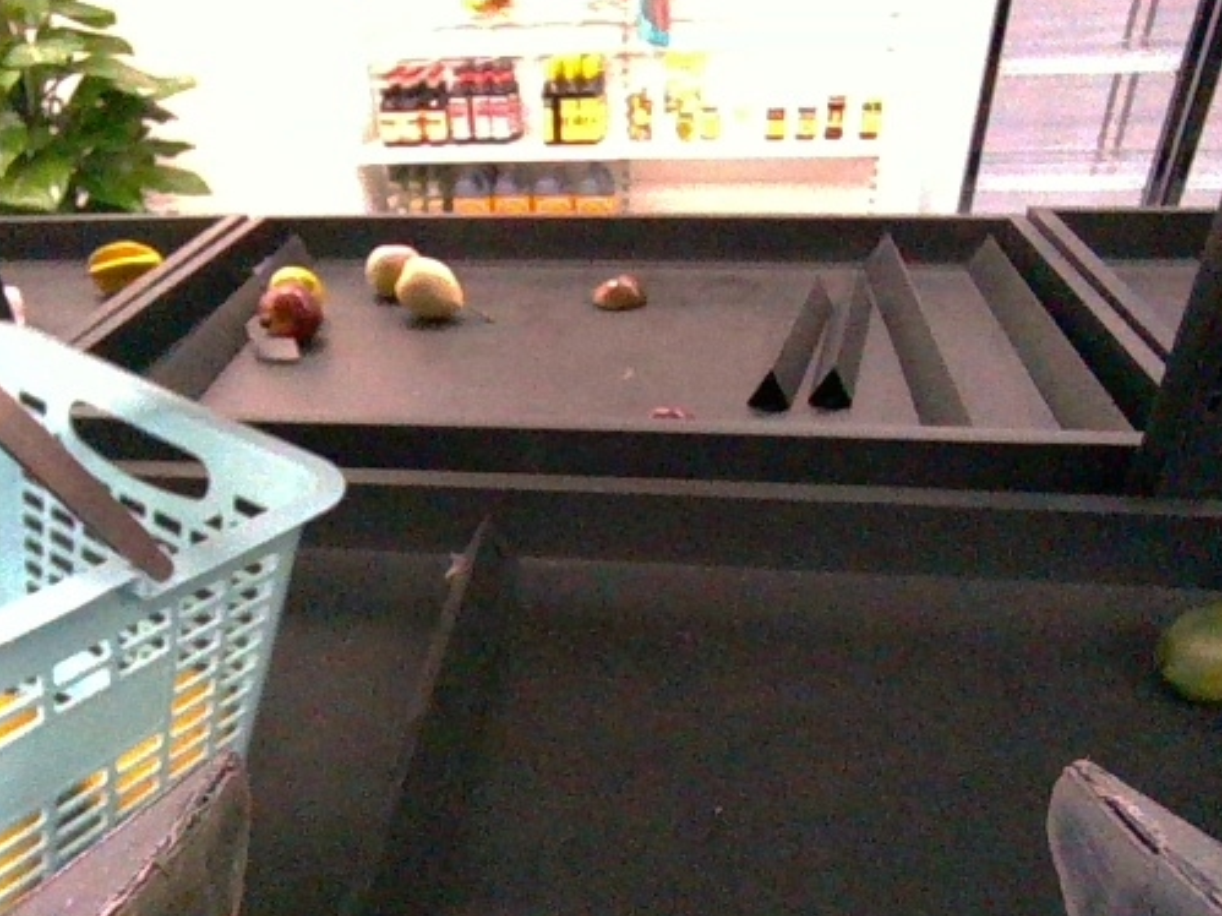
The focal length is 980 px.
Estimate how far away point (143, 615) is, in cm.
33.9
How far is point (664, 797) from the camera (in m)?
0.640
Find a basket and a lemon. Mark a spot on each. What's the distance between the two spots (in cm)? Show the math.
Basket: at (11, 689), depth ≈ 30.7 cm
Lemon: at (1218, 652), depth ≈ 67.5 cm
Gap across the image ≈ 63.1 cm
Depth gap = 67.5 - 30.7 = 36.8 cm
Total distance = √(gap across the image² + depth gap²) = √(63.1² + 36.8²) = 73.0 cm
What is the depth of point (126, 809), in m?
0.400
